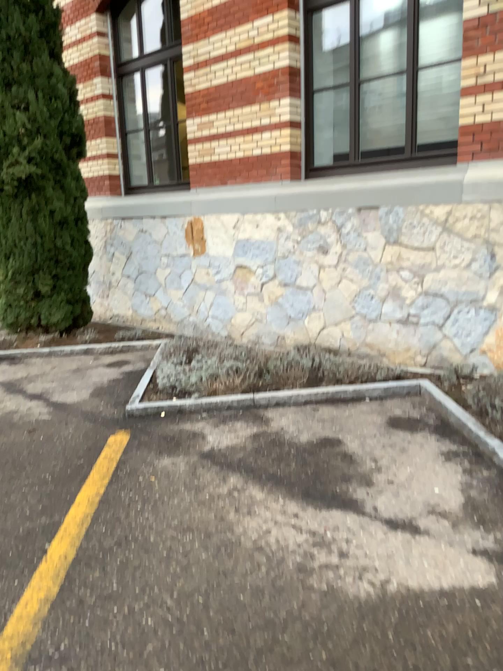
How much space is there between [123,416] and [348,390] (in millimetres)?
1789

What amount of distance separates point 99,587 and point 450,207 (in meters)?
3.70

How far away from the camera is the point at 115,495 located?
3084 mm

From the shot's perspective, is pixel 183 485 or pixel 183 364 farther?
pixel 183 364

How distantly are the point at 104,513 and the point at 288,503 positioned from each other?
96 cm

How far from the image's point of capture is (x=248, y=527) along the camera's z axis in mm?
2650

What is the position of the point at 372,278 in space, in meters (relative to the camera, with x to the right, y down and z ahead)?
(1.09, -0.45, 4.98)

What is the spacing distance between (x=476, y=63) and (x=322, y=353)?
8.40 feet

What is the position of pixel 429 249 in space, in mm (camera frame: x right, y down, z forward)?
(1481, -653, 4582)

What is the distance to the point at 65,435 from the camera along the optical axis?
4.04m

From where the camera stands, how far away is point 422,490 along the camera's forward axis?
9.55 ft

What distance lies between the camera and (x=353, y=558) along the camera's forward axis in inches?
92.9

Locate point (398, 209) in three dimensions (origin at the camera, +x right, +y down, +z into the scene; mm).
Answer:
(1263, -1011, 4738)

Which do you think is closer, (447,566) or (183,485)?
(447,566)

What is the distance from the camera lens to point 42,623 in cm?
212

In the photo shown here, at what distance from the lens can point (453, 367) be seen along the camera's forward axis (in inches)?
182

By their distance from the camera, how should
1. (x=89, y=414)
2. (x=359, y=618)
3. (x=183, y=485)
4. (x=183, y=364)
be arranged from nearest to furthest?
1. (x=359, y=618)
2. (x=183, y=485)
3. (x=89, y=414)
4. (x=183, y=364)

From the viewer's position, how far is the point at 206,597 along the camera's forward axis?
2.19 metres

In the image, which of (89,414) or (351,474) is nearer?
(351,474)

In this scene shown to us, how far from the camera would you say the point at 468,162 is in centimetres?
437

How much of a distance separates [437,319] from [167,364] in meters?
2.34

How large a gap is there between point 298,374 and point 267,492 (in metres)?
1.80

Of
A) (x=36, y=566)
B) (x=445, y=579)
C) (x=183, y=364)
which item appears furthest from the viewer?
(x=183, y=364)
